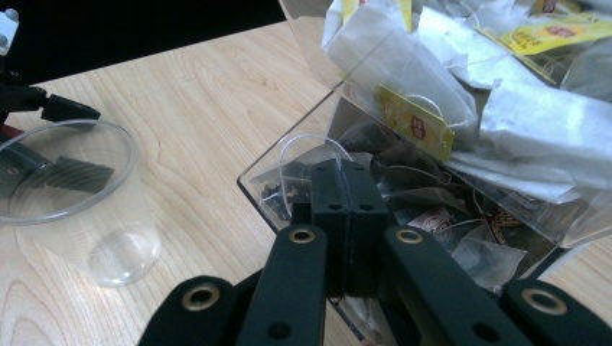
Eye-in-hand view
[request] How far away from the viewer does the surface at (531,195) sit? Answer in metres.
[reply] 0.089 m, roughly.
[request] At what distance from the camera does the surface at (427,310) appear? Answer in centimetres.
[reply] 5.2 cm.
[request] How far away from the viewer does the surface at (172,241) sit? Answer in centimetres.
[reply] It's about 23.2 cm away.
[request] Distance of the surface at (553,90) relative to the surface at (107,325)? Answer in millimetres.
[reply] Straight line: 245 mm.
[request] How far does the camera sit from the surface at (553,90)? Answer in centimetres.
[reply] I'd estimate 8.0 cm.
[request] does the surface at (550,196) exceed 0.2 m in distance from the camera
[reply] no
